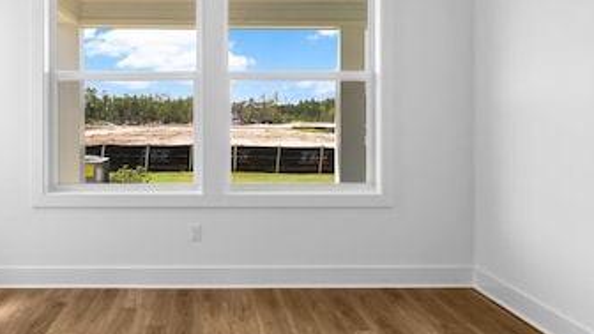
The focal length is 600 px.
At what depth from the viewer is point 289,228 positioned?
413 centimetres

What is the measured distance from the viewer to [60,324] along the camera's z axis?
3237 mm

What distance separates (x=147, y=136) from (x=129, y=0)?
0.97 meters

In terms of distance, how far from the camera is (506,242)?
3903 mm

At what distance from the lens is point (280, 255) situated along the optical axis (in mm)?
4134

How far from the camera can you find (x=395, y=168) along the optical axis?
4.21m

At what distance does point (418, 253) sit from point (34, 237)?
258 cm

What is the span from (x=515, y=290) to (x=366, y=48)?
1.78m

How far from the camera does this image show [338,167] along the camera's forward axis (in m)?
4.34

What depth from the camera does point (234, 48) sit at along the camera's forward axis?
4.13 m

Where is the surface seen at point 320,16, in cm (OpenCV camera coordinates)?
(16, -106, 422)

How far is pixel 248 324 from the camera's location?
3.38 meters

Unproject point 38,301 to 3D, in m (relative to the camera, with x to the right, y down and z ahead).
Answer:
(-1.59, 0.83, 3.61)

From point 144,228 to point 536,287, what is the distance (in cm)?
237

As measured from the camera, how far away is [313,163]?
434cm

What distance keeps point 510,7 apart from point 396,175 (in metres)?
1.27

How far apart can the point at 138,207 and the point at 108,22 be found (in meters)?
1.31

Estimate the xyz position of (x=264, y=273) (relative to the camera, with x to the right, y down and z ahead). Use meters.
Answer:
(-0.23, 0.70, 4.10)
